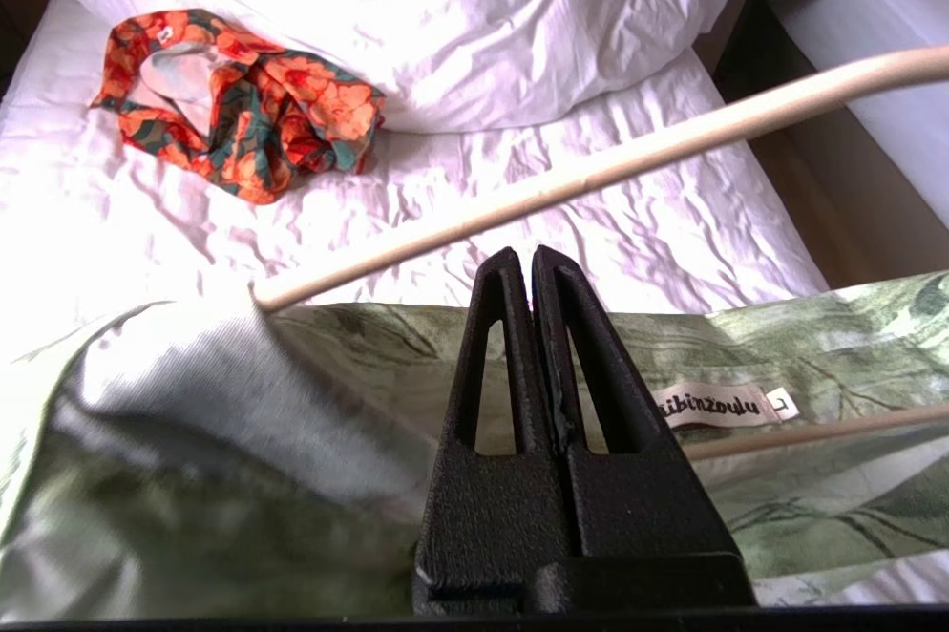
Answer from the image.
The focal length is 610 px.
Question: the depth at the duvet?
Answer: 859 mm.

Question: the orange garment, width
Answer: 223 mm.

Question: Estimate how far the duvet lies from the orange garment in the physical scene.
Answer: 281 mm.

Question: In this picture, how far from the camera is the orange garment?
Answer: 826 mm.

